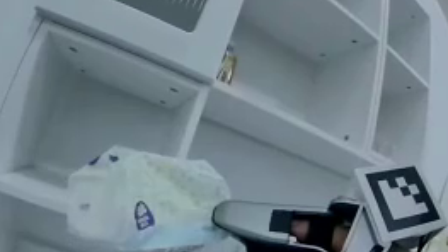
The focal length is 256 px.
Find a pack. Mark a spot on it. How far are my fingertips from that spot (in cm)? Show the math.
Where the fingertips would meet: at (234, 247), depth ≈ 11.0 cm
Pack: at (143, 198), depth ≈ 20.9 cm
Ahead = object depth - fingertip depth = 20.9 - 11.0 = 9.9 cm
Right of the fingertips ≈ -7.0 cm
Down from the fingertips ≈ 0.5 cm
Total distance = √(ahead² + right² + down²) = √(9.9² + (-7.0)² + 0.5²) = 12.1 cm
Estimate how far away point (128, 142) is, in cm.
58.4
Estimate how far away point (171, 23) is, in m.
0.39
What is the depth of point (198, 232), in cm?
22.5
